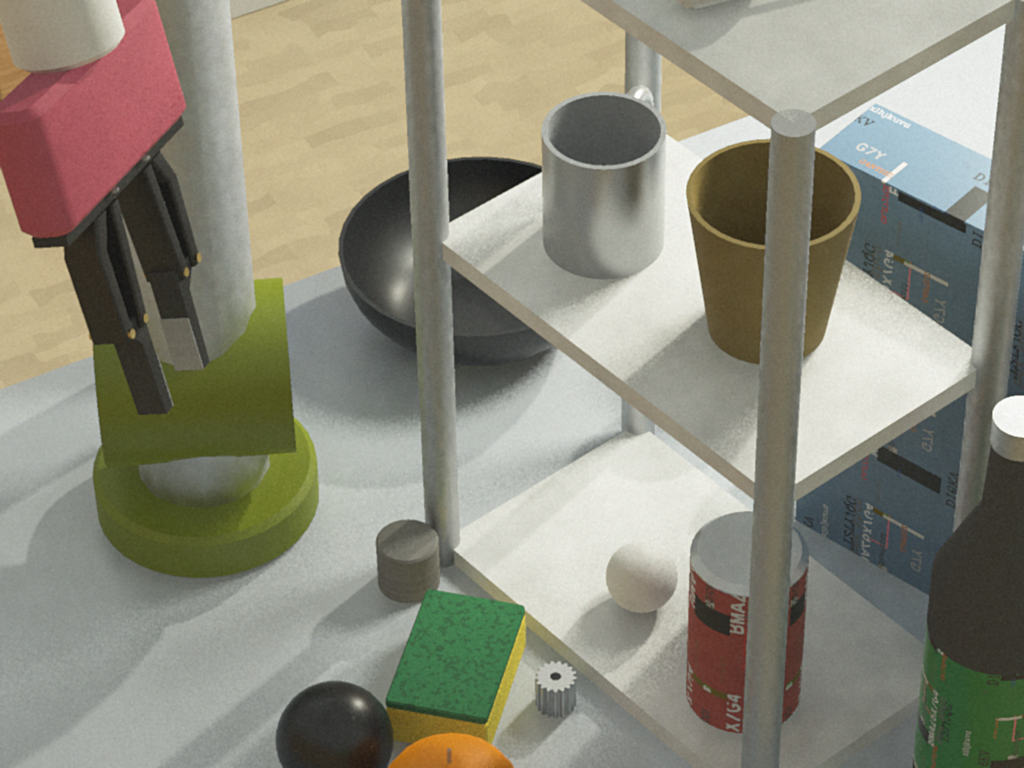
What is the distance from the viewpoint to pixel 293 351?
86.79 inches

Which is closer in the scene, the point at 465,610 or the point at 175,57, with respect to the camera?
the point at 175,57

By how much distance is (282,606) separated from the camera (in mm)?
2036

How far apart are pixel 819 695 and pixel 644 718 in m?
0.102

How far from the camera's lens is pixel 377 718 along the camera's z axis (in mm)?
1895

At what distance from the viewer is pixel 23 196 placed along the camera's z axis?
5.023 ft

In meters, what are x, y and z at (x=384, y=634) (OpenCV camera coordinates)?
(-0.076, 0.149, 2.017)

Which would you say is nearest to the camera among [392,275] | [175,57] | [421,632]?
[175,57]

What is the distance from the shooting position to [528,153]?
3.672 metres

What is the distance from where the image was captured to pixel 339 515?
2.092 m

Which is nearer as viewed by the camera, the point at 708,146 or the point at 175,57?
the point at 175,57

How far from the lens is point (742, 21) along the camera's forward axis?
1628 millimetres

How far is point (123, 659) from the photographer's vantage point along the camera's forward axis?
6.581ft

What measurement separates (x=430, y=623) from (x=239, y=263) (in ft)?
0.777

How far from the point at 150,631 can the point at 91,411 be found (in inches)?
7.89

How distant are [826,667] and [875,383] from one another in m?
0.244

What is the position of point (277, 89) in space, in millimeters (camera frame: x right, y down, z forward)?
(-260, -327, 3762)
